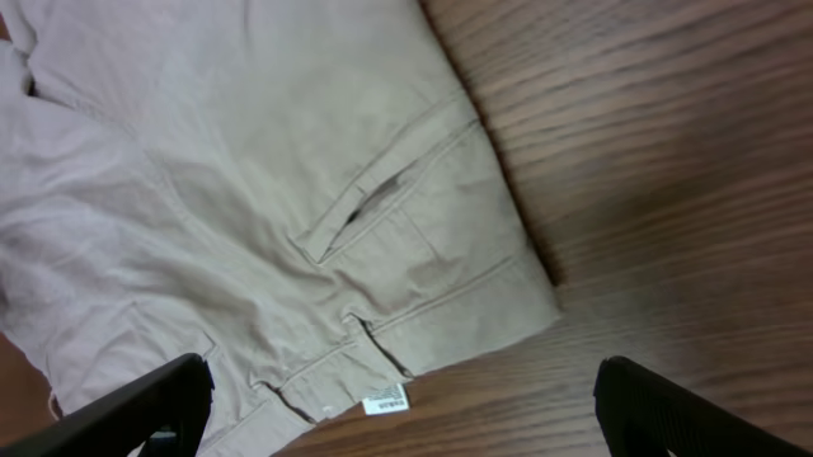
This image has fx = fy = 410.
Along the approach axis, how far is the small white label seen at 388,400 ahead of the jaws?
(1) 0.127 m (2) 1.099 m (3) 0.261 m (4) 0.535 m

(1) 0.127 m

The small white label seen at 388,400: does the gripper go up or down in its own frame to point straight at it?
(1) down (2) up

(1) down

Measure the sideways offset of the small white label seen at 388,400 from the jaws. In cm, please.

left by 1.0 cm

